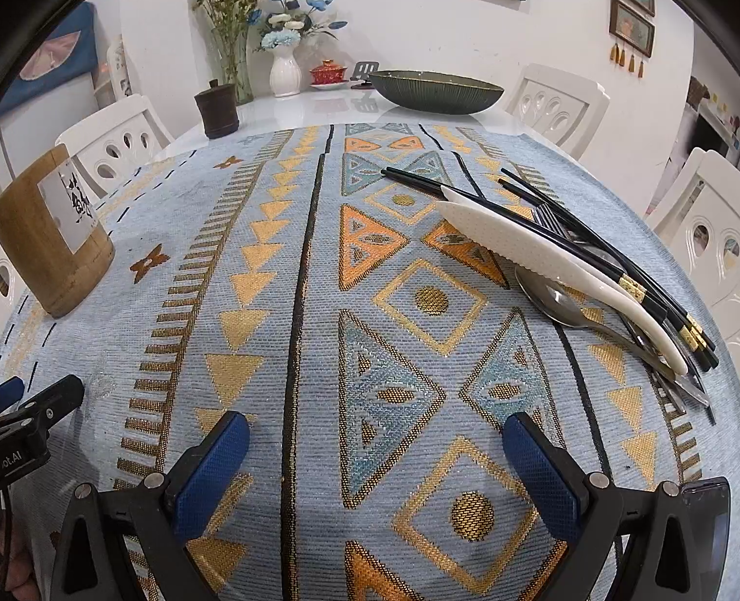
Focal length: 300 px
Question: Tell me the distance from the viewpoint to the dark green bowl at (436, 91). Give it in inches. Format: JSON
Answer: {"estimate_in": 16.3}

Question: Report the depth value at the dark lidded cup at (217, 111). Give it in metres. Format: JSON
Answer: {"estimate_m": 0.417}

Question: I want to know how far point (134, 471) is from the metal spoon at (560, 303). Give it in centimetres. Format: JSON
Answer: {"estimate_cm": 23.0}

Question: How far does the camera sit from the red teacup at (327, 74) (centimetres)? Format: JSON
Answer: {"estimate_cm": 70.3}

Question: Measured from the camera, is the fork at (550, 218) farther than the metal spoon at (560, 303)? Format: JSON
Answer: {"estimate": true}

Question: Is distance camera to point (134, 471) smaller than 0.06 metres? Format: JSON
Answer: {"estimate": false}

